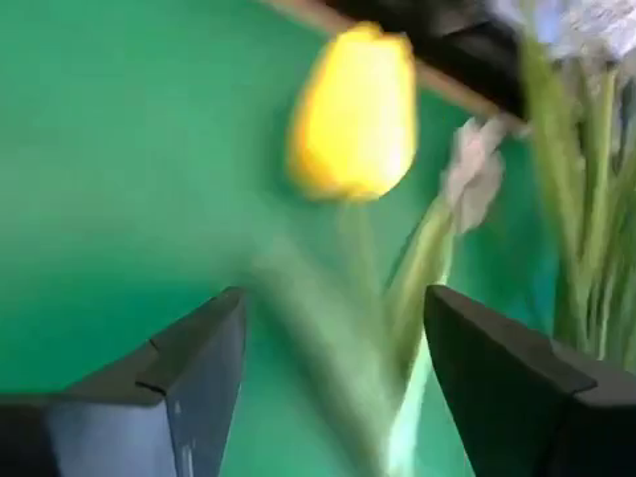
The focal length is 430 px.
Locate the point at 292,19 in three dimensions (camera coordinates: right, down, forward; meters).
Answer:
(-0.009, -0.078, 0.152)

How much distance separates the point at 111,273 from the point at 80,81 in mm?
58

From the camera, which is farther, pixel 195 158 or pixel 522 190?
pixel 522 190

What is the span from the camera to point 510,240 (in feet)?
0.579

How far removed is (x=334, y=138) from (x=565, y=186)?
0.305ft

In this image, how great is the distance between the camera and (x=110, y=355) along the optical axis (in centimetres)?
11.9

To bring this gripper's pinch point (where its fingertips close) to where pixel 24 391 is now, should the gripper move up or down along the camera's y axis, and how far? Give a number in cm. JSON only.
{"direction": "down", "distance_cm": 2.3}

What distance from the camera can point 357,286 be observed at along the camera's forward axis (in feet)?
0.489

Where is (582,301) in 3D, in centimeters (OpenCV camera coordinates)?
(9.5, 2.3, 16.0)

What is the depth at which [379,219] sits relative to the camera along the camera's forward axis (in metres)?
0.156

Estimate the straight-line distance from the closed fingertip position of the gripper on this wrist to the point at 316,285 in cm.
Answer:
3.4

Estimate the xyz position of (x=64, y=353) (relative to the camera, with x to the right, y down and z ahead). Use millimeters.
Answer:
(-70, 32, 114)

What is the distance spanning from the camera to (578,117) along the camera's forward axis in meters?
0.167

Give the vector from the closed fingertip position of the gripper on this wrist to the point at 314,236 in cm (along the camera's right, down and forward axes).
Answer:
(-0.5, -1.9, 3.7)

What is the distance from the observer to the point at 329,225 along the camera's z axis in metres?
0.149

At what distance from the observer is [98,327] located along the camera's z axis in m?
0.118

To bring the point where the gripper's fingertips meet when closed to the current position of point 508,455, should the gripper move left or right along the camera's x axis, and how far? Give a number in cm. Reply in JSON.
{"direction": "right", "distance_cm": 2.9}

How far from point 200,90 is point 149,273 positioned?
0.061m

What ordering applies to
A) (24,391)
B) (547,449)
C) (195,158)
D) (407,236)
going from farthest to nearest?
(407,236)
(195,158)
(24,391)
(547,449)

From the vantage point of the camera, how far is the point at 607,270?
164 millimetres

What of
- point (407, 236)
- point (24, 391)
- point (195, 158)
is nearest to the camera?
point (24, 391)

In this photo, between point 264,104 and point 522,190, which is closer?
point 264,104

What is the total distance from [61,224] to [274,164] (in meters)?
0.067

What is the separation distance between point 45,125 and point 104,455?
0.110m

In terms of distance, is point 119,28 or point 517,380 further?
point 119,28

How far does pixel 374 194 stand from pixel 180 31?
0.269 ft

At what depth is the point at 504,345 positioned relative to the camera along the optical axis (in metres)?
0.075
